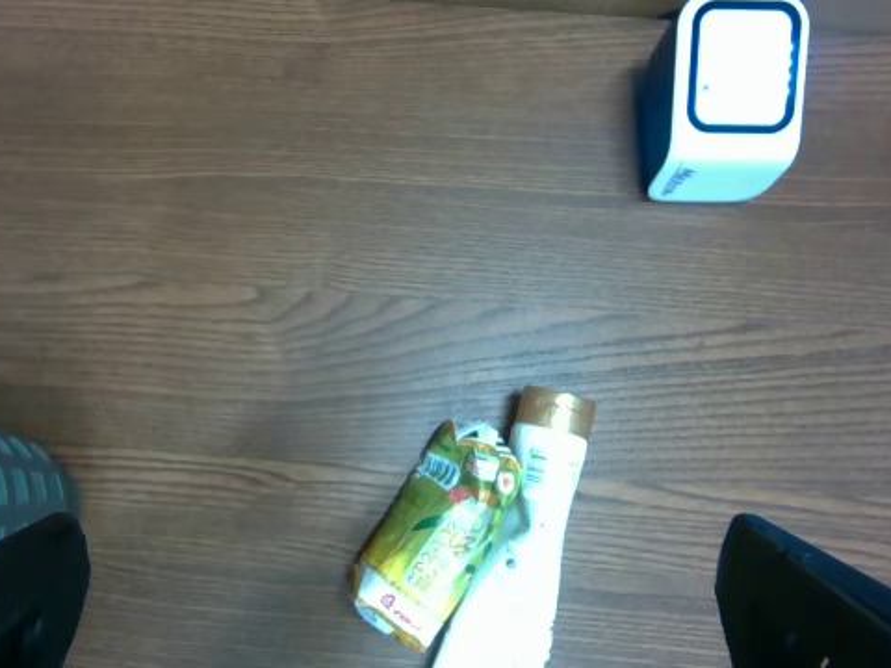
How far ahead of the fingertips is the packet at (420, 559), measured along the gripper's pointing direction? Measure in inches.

For the fingertips to be even with the packet at (420, 559), the arm must advance 7.6 in.

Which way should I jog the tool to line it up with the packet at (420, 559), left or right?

For alignment with the packet at (420, 559), the direction of travel is right.

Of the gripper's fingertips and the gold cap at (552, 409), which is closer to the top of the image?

The gold cap at (552, 409) is closer to the top edge than the gripper's fingertips.

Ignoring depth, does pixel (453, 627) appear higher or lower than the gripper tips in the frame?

In the frame, pixel (453, 627) appears lower than the gripper tips.

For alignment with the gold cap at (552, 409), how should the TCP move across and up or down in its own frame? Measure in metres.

The sideways and vertical offset from the gripper's axis to the gold cap at (552, 409) is 0.099 m to the right and 0.135 m down.

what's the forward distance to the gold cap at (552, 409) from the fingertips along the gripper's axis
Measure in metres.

The remaining forward travel before the fingers are even with the gold cap at (552, 409) is 0.248 m.

